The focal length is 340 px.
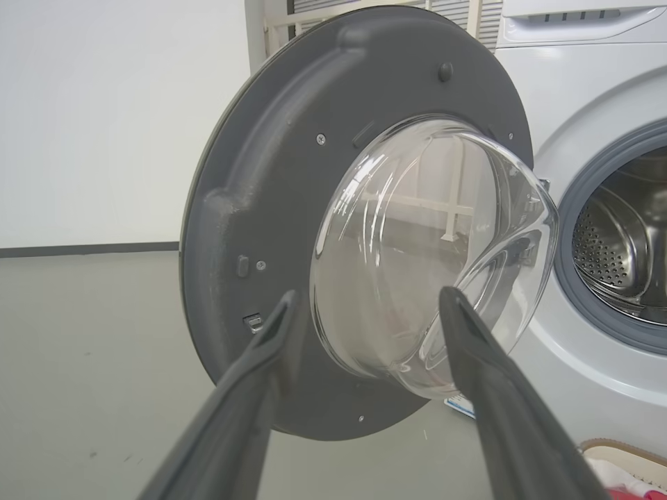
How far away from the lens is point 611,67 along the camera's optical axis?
370 mm

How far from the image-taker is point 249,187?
0.23 m

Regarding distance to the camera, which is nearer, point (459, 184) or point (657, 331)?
point (459, 184)

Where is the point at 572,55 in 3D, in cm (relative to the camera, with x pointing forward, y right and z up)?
(39.2, 30.5, 25.0)

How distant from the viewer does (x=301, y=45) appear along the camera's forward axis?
23.6 cm

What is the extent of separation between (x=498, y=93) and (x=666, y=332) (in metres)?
0.44

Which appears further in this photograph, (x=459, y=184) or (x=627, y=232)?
(x=627, y=232)

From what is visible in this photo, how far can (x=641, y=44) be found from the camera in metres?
0.34

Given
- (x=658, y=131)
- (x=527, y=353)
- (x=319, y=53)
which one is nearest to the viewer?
(x=319, y=53)

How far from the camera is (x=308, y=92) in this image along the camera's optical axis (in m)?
0.23

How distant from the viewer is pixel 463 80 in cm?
30.5

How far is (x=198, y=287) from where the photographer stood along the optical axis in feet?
0.75

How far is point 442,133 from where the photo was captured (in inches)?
11.54

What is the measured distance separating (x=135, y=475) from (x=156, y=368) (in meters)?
0.28

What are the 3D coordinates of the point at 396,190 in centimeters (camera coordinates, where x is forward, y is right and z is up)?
(27.6, 5.2, 4.9)

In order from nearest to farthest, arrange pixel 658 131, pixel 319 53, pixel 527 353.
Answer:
pixel 319 53, pixel 658 131, pixel 527 353

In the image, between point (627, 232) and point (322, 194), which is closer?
point (322, 194)

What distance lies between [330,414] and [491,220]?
0.26 metres

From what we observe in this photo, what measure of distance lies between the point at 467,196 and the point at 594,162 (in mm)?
260

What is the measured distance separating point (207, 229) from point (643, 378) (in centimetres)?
64.0

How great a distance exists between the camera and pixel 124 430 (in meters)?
0.72

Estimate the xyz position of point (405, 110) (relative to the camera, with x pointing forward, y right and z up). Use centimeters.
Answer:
(27.9, 6.1, 11.7)

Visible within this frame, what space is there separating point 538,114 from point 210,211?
45.4 cm
